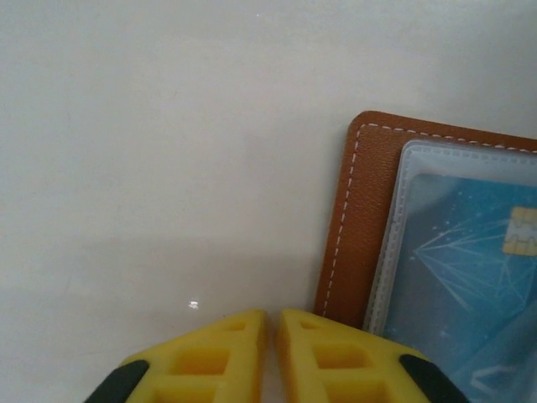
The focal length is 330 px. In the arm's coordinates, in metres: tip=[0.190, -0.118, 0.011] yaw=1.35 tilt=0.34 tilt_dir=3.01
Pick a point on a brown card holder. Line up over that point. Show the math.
Brown card holder: pixel (377, 136)
Going straight down, the gripper lands at: (274, 323)
Offset right in the picture ≈ 0.026 m
Offset up in the picture ≈ 0.051 m
Picture right, in the arm's axes = (cos(yaw), sin(yaw)) = (cos(1.35), sin(1.35)) = (0.219, 0.976)
Picture up, in the arm's axes = (-sin(yaw), cos(yaw)) = (-0.976, 0.219)
Move = offset right × picture right + offset up × picture up = 0.026 × (0.219, 0.976) + 0.051 × (-0.976, 0.219) = (-0.044, 0.037) m
Goal = tip + move = (0.190, -0.118) + (-0.044, 0.037) = (0.146, -0.081) m
Distance to move = √((-0.044)² + 0.037²) = 0.057 m
Already lined up (within 0.02 m)? 0.057 ≥ 0.02, so no
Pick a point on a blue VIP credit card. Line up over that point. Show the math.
Blue VIP credit card: pixel (463, 301)
Going straight down, the gripper lands at: (274, 323)
Offset right in the picture ≈ 0.045 m
Offset up in the picture ≈ 0.012 m
Picture right, in the arm's axes = (cos(yaw), sin(yaw)) = (cos(1.35), sin(1.35)) = (0.219, 0.976)
Picture up, in the arm's axes = (-sin(yaw), cos(yaw)) = (-0.976, 0.219)
Move = offset right × picture right + offset up × picture up = 0.045 × (0.219, 0.976) + 0.012 × (-0.976, 0.219) = (-0.002, 0.047) m
Goal = tip + move = (0.190, -0.118) + (-0.002, 0.047) = (0.188, -0.071) m
Distance to move = √((-0.002)² + 0.047²) = 0.047 m
Already lined up (within 0.02 m)? 0.047 ≥ 0.02, so no
